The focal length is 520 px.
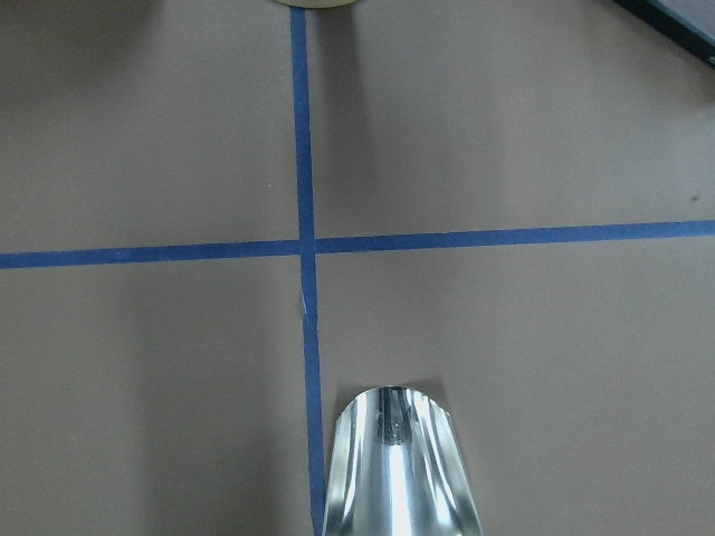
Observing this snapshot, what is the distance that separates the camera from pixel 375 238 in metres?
0.342

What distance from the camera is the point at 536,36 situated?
13.59 inches

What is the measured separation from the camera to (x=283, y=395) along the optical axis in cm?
34.0

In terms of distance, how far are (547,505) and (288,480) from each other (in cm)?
17.3

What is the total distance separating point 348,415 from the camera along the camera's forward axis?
337mm

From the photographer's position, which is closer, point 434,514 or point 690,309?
point 434,514

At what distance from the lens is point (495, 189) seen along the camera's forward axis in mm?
344

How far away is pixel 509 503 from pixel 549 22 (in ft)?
1.057

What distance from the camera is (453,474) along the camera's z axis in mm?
329

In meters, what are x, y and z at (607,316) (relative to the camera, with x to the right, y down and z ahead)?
(0.166, 0.034, 0.345)

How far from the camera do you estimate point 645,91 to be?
0.346 m

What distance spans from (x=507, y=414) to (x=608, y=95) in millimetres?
224

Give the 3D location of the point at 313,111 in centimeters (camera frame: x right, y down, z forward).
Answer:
(-3.0, -10.3, 34.2)

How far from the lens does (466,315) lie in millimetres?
343

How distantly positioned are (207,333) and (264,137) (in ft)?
0.440

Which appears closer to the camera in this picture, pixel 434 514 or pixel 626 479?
pixel 434 514

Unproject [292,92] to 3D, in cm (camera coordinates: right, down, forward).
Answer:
(-4.4, -11.5, 34.2)

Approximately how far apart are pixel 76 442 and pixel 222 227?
0.559 feet

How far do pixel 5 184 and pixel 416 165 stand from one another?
10.64 inches

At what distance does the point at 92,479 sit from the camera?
1.107ft
